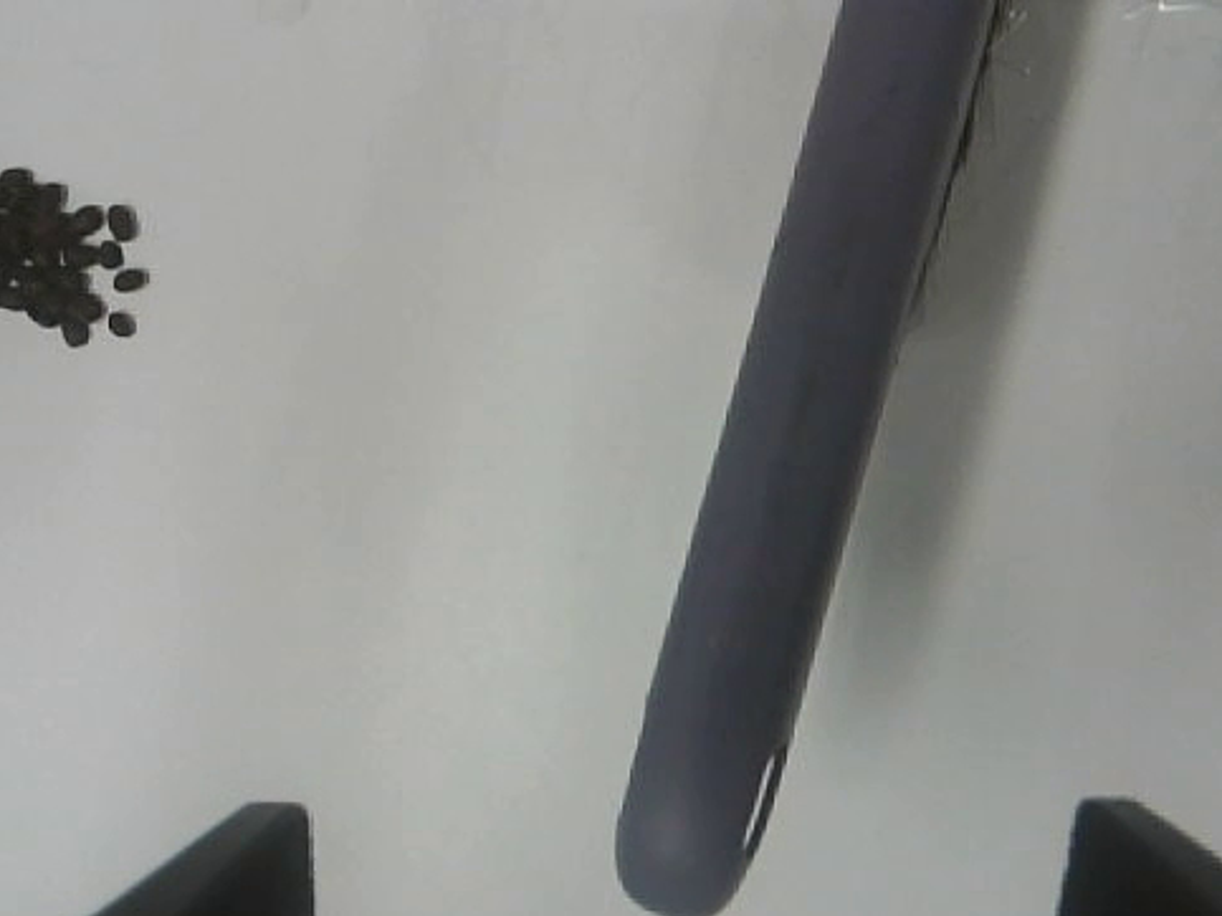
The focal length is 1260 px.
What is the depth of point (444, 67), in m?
0.360
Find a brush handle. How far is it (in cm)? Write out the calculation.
Location: (803, 484)
Opposite edges: (724, 428), (863, 467)
Span in the image = √((863 - 724)² + (467 - 428)²) = 144 px
Physical span ≈ 2.7 cm
Depth = focal length · physical span / span in the image = 1260 · 2.7 / 144 = 23.6 cm
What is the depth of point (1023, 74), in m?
0.342
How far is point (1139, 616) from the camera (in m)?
0.343
